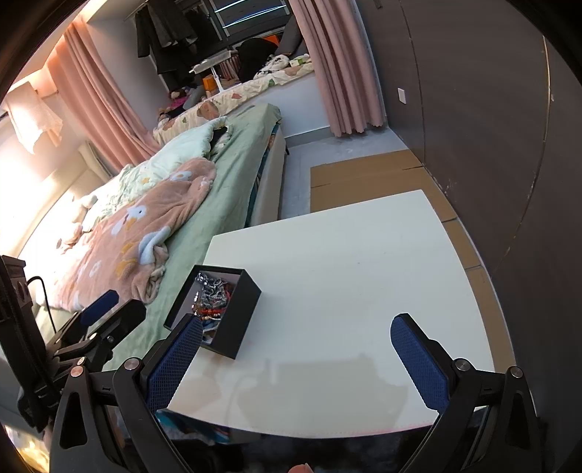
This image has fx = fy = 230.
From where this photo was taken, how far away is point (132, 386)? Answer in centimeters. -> About 4.8 centimeters.
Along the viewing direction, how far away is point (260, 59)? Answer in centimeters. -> 152.9 centimeters.
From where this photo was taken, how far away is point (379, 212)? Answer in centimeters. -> The depth is 36.8 centimeters.
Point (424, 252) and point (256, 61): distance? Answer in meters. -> Best guess: 2.018 meters.
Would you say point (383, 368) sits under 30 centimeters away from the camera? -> yes
